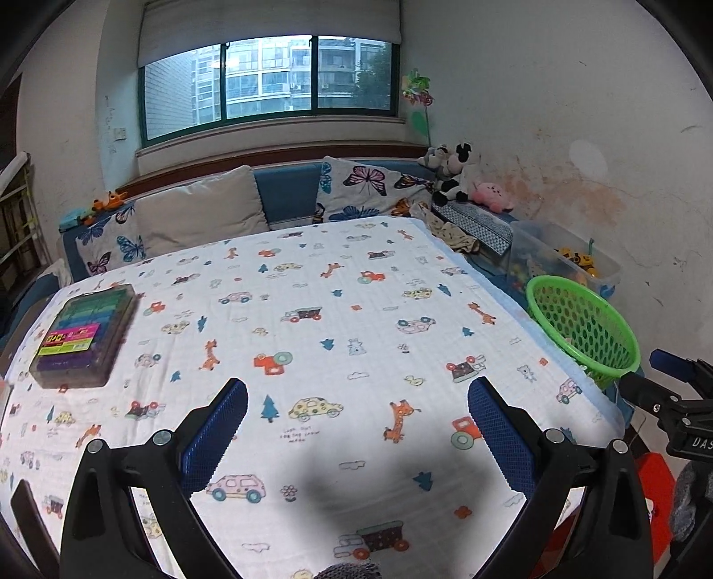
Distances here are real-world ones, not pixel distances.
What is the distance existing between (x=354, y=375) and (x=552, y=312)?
0.475m

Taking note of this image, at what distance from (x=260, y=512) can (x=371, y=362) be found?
19.7cm

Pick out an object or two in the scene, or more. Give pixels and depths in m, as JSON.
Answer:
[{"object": "white cartoon-print cloth", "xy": [339, 312], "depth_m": 0.375}]

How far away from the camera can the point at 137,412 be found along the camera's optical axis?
0.222 meters

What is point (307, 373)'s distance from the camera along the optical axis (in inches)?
11.37

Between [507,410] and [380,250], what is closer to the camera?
[507,410]

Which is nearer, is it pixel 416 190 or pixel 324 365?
pixel 324 365

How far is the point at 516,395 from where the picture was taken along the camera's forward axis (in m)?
0.257

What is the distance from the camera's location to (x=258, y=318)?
1.186ft

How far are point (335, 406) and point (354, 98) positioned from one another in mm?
2265

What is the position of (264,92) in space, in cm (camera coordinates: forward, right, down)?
(150.7, -67.7, -156.3)

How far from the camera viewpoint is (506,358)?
0.302 m

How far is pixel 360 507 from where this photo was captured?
0.573ft

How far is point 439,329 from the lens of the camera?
347 millimetres

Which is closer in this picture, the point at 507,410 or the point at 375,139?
the point at 507,410

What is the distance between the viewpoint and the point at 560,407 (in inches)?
9.28

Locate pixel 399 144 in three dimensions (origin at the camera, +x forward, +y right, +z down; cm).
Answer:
(161.6, 29.4, -106.6)

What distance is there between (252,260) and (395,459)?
427 millimetres
